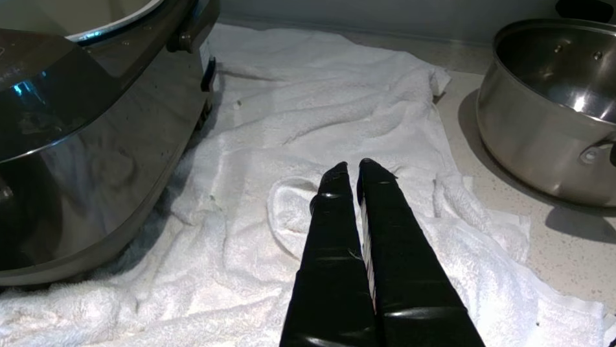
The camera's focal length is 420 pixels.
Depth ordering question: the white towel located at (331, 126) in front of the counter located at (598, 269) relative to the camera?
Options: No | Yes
No
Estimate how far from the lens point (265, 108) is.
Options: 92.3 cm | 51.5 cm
51.5 cm
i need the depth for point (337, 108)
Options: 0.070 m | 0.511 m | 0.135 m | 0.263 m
0.511 m
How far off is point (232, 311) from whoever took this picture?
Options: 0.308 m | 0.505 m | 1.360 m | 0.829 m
0.308 m
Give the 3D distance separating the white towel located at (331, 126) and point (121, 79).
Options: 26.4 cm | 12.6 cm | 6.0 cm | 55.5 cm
26.4 cm
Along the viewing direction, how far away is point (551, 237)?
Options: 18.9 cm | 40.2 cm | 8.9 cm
40.2 cm
